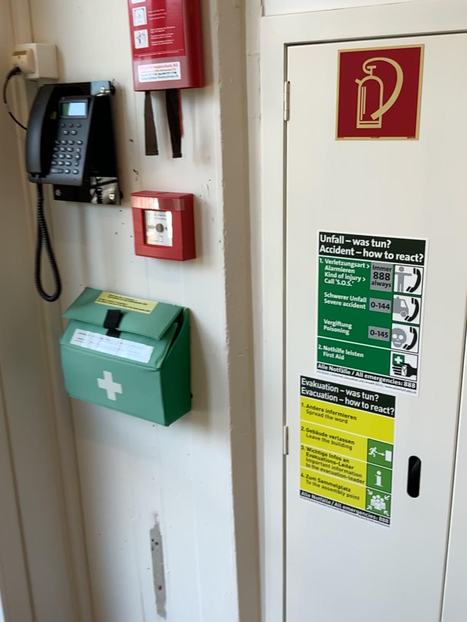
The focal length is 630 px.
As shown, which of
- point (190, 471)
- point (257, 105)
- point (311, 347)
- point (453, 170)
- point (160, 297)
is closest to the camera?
point (453, 170)

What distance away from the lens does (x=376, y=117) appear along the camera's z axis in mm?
1057

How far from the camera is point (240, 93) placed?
1174 millimetres

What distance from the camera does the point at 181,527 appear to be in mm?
1570

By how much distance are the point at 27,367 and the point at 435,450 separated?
965mm

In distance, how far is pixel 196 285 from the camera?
133cm

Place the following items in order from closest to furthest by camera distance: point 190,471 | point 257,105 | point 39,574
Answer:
point 257,105
point 190,471
point 39,574

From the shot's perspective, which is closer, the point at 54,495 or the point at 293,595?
the point at 293,595

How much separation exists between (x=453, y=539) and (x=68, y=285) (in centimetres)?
102

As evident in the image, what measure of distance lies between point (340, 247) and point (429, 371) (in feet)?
0.90

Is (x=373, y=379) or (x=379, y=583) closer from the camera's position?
(x=373, y=379)

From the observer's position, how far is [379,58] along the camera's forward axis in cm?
103

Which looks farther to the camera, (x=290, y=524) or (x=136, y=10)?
(x=290, y=524)

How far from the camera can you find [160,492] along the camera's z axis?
157 centimetres

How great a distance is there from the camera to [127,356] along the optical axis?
136 centimetres

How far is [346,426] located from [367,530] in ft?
0.74

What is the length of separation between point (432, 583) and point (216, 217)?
32.9 inches

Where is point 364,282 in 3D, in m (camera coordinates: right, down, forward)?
(0.24, -0.05, 1.15)

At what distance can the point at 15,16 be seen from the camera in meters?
1.36

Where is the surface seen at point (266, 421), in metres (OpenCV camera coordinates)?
(0.07, 0.24, 1.37)

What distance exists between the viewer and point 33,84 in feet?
4.66

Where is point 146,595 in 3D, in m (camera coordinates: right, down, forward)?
(-0.23, 0.76, 1.71)

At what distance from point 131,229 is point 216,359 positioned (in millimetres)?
343
